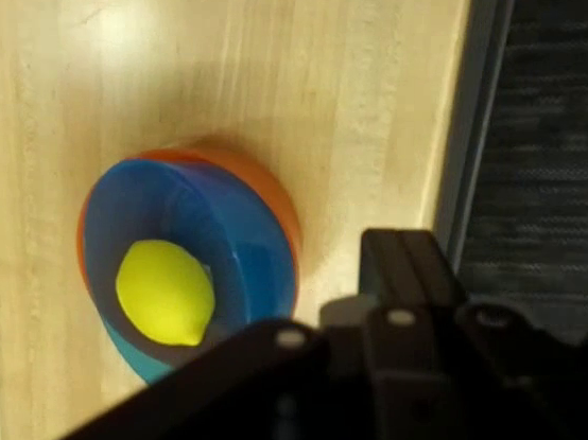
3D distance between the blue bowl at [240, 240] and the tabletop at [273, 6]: 12.0 cm
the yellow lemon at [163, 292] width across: 5.3 cm
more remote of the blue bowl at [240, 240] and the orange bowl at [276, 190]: the orange bowl
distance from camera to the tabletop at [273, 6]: 37.5 cm
